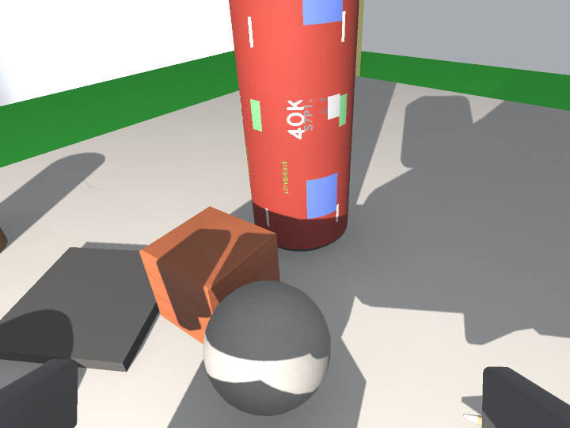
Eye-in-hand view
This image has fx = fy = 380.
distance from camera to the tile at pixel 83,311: 0.166 m
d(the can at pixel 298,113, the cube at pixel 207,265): 0.071 m
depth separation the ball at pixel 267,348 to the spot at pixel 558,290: 0.062 m
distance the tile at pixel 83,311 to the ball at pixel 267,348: 0.102 m
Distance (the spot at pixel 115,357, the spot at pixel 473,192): 0.220 m
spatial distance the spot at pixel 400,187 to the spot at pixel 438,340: 0.122 m
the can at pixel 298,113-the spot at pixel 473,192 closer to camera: the can at pixel 298,113
